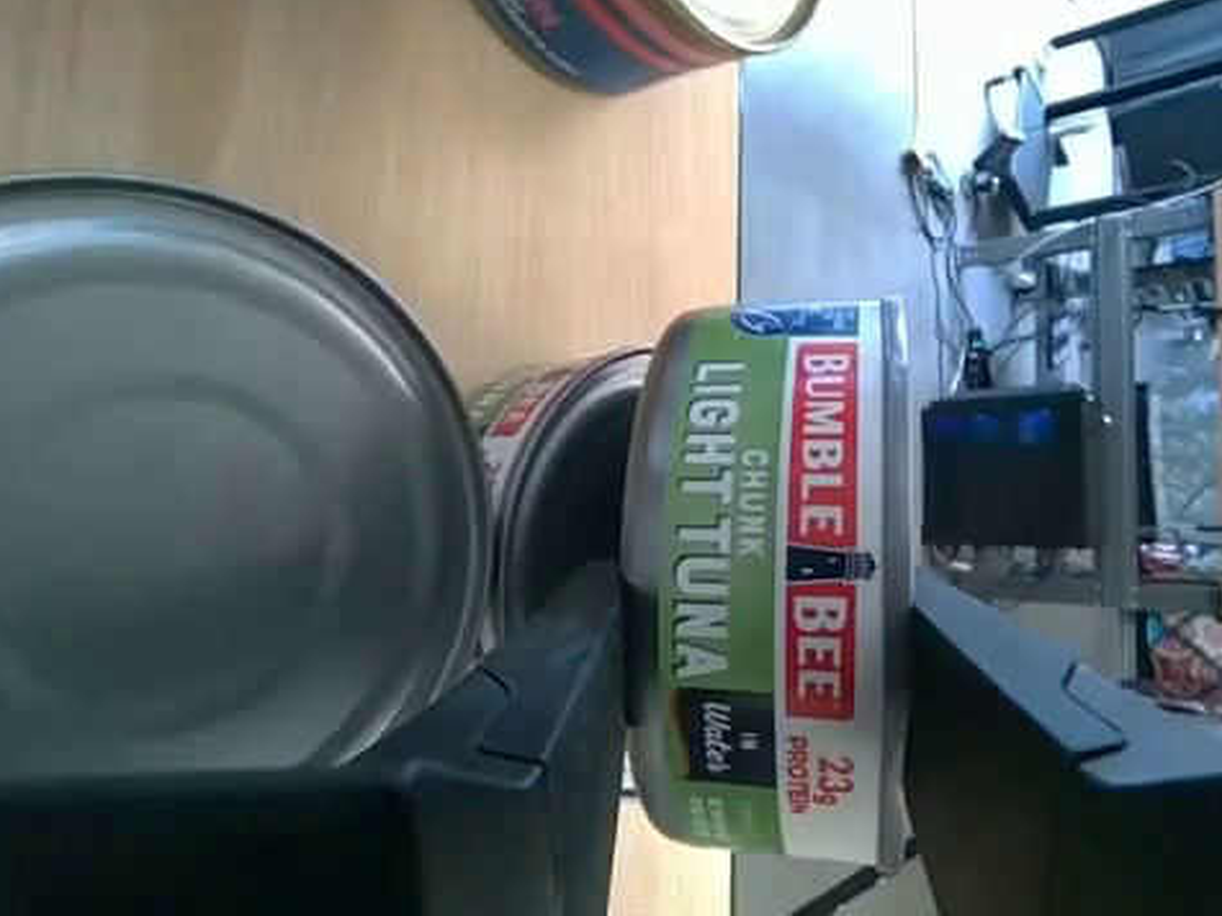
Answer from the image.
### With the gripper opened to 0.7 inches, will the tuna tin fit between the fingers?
no

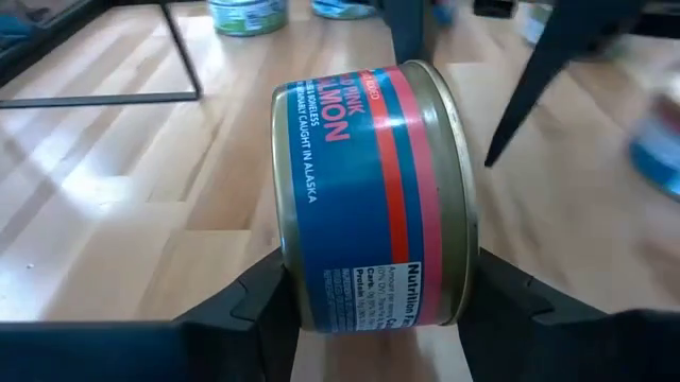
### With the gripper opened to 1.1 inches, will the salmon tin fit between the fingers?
no

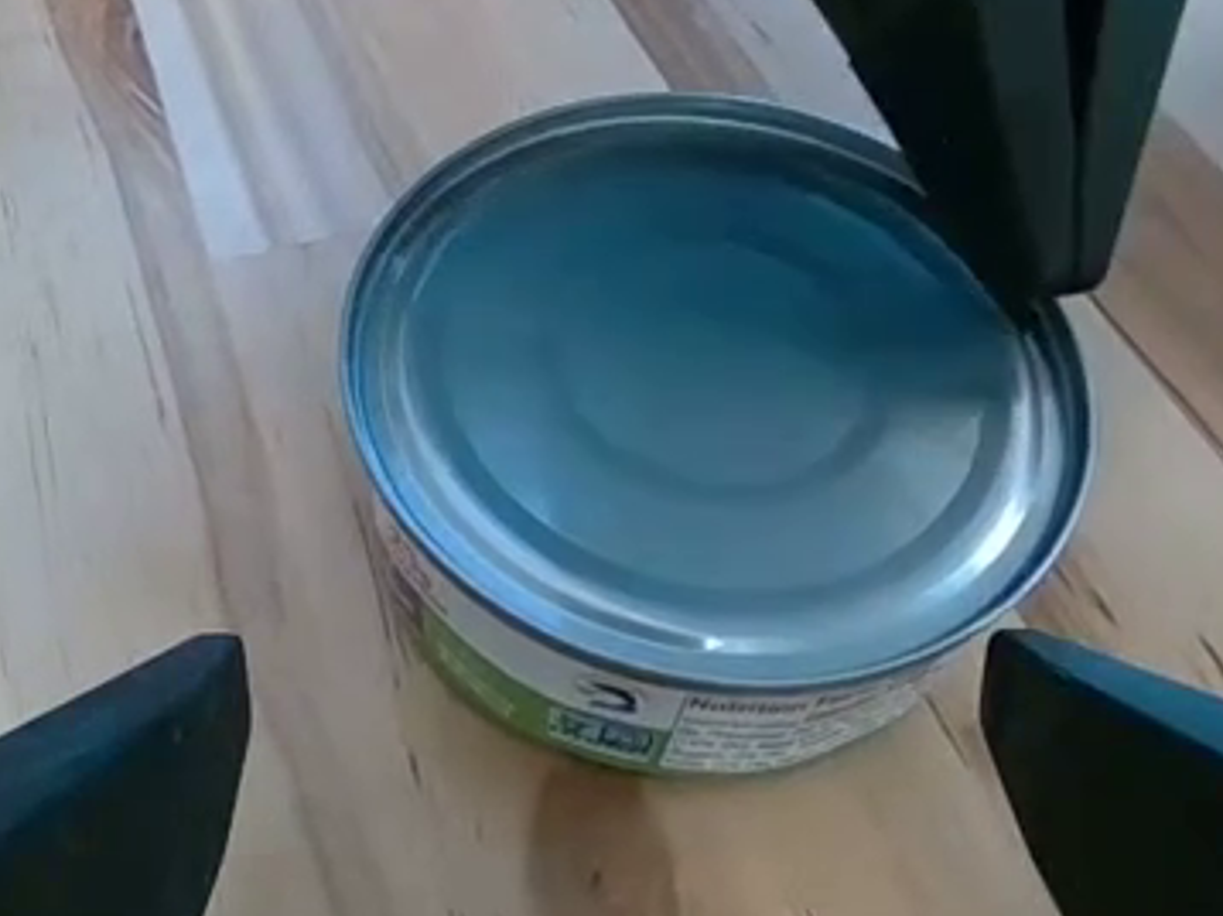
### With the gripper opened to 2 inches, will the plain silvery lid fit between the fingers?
no

